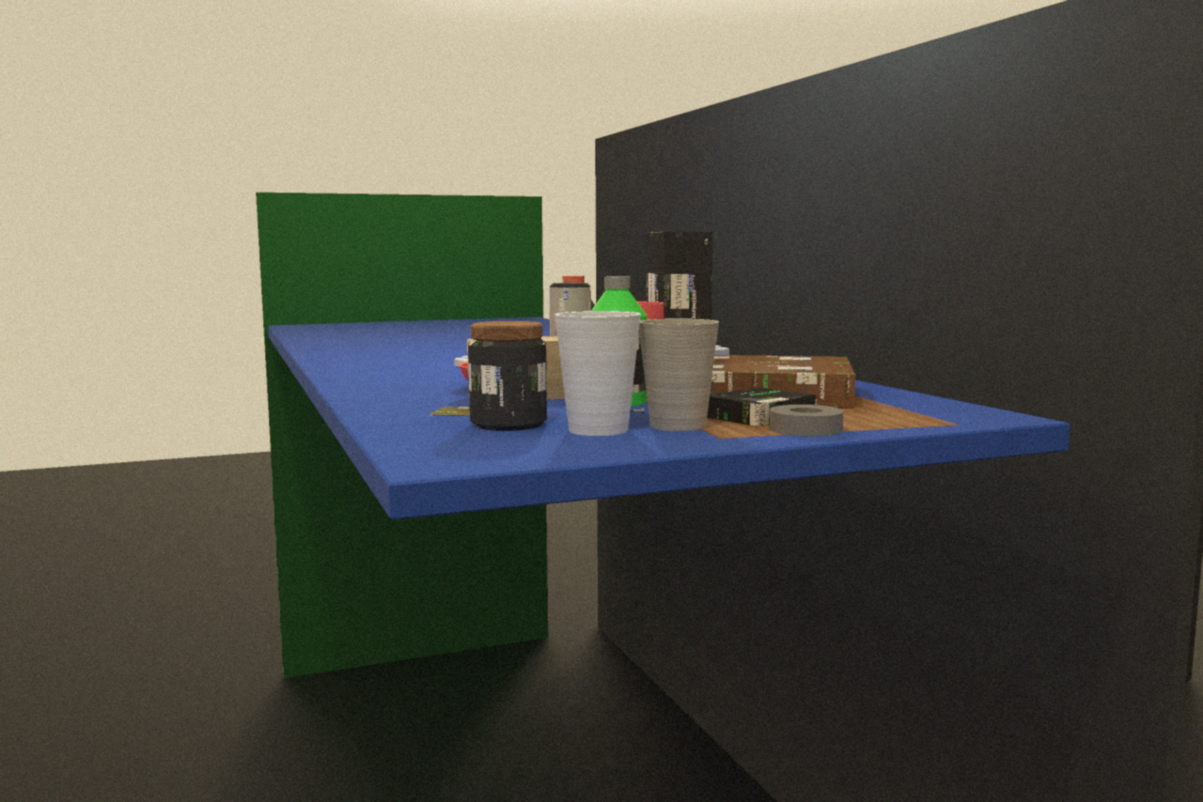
Question: please estimate depth for the jar seen at (x=507, y=376)
(in millimeters)
Answer: 957 mm

Question: Compute the depth of the box seen at (x=753, y=405) in camera coordinates. (in millimeters)
Answer: 985 mm

Question: How far off is the cup seen at (x=598, y=369) from whoever took this picture? (in millimeters)
Answer: 926 mm

Question: Answer this for the image: the point at (x=574, y=416) closer to the camera than the point at (x=220, y=577)? Yes or no?
Answer: Yes

Question: The point at (x=441, y=201) — depth? (in millimeters)
Answer: 2476 mm

Question: The point at (x=484, y=620) closer than the point at (x=585, y=308)? Yes or no?
Answer: No

Question: From where the camera stands, is the point at (x=661, y=378) or the point at (x=512, y=311) closer?
Answer: The point at (x=661, y=378)

Question: I'm wondering how far the box seen at (x=753, y=405) is from the cup seen at (x=598, y=369). (in millimeters)
Answer: 168 mm

